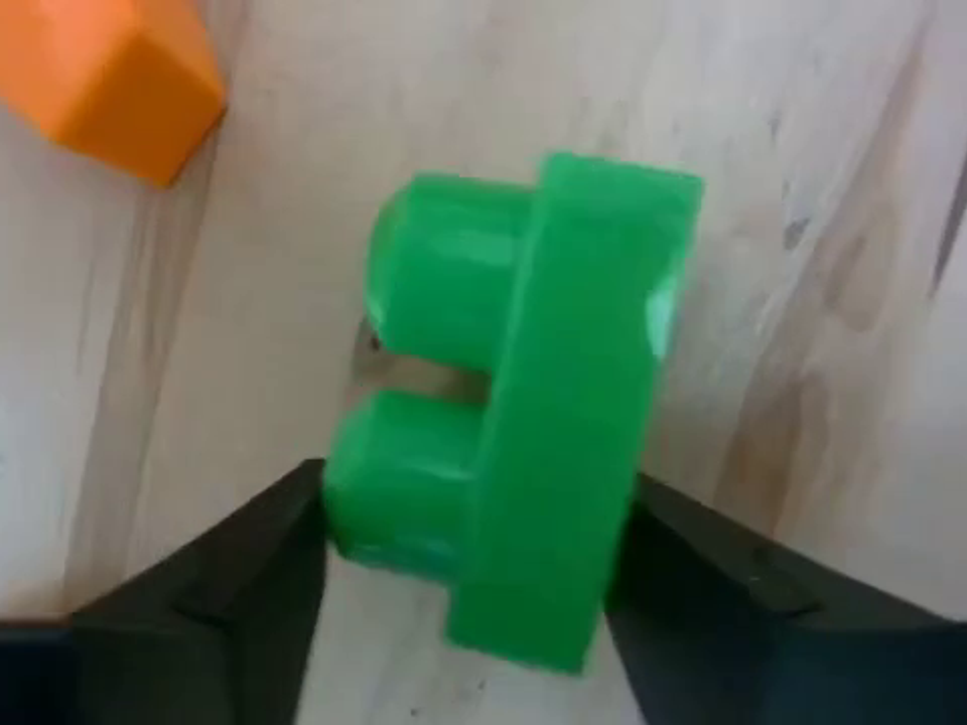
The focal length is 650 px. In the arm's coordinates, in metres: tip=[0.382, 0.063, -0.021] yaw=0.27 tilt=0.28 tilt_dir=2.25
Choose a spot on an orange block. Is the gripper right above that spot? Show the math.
Orange block: at (71, 73)
Spot straight below the gripper: (460, 482)
Error right in the picture ≈ -0.047 m
Error up in the picture ≈ 0.059 m
Picture right, in the arm's axes = (cos(yaw), sin(yaw)) = (cos(0.27), sin(0.27)) = (0.964, 0.267)
Picture up, in the arm's axes = (-sin(yaw), cos(yaw)) = (-0.267, 0.964)
Move = error right × picture right + error up × picture up = -0.047 × (0.964, 0.267) + 0.059 × (-0.267, 0.964) = (-0.061, 0.044) m
Target = tip + move = (0.382, 0.063) + (-0.061, 0.044) = (0.321, 0.107) m
Distance to move = √((-0.061)² + 0.044²) = 0.075 m
Lined up (within 0.02 m)? 0.075 ≥ 0.02, so no
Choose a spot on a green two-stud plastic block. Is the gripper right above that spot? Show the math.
Green two-stud plastic block: at (526, 403)
Spot straight below the gripper: (460, 482)
Error right in the picture ≈ 0.008 m
Error up in the picture ≈ 0.018 m
Picture right, in the arm's axes = (cos(yaw), sin(yaw)) = (cos(0.27), sin(0.27)) = (0.964, 0.267)
Picture up, in the arm's axes = (-sin(yaw), cos(yaw)) = (-0.267, 0.964)
Move = error right × picture right + error up × picture up = 0.008 × (0.964, 0.267) + 0.018 × (-0.267, 0.964) = (0.003, 0.019) m
Target = tip + move = (0.382, 0.063) + (0.003, 0.019) = (0.385, 0.082) m
Distance to move = √(0.003² + 0.019²) = 0.019 m
Lined up (within 0.02 m)? 0.019 < 0.02, so yes
